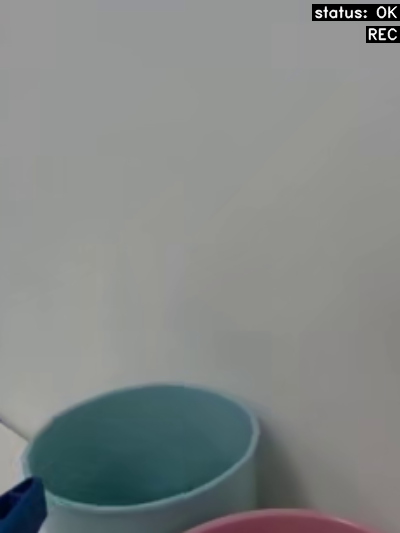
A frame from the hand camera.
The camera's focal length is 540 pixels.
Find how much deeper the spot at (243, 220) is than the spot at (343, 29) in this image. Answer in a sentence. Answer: Measured from the camera, the spot at (243, 220) sits behind the spot at (343, 29) by 8.5 cm.
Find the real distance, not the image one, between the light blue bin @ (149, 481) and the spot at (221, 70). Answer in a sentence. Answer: Going straight from the light blue bin @ (149, 481) to the spot at (221, 70) covers 34.5 cm.
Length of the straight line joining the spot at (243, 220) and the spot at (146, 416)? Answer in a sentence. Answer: The segment joining the spot at (243, 220) and the spot at (146, 416) has a length of 19.5 cm.
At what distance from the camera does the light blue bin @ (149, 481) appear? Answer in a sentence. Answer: The light blue bin @ (149, 481) has a depth from the camera of 47.3 cm.
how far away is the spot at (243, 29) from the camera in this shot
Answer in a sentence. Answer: In this image, the depth of the spot at (243, 29) is roughly 35.5 cm.
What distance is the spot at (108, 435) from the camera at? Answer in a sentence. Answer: The depth of the spot at (108, 435) is 45.6 cm.
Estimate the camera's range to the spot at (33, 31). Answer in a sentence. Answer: The distance between the lens and the spot at (33, 31) is 53.3 cm.
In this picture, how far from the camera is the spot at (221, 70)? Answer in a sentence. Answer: The spot at (221, 70) appears at a camera distance of 37.6 cm.
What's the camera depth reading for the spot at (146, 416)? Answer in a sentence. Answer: In this image, the depth of the spot at (146, 416) is roughly 46.3 cm.
